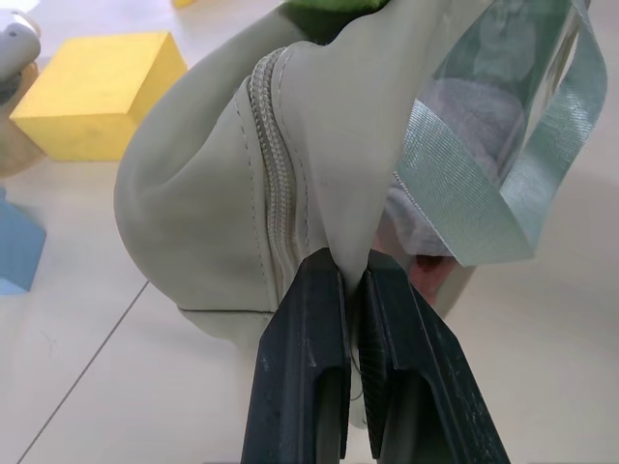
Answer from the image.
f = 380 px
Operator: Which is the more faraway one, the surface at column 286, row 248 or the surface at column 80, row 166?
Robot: Comparing the surface at column 80, row 166 and the surface at column 286, row 248, the more distant object is the surface at column 80, row 166.
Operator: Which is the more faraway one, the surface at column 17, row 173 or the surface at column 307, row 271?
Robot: Comparing the surface at column 307, row 271 and the surface at column 17, row 173, the more distant object is the surface at column 17, row 173.
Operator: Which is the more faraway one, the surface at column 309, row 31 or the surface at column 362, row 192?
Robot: Comparing the surface at column 362, row 192 and the surface at column 309, row 31, the more distant object is the surface at column 309, row 31.
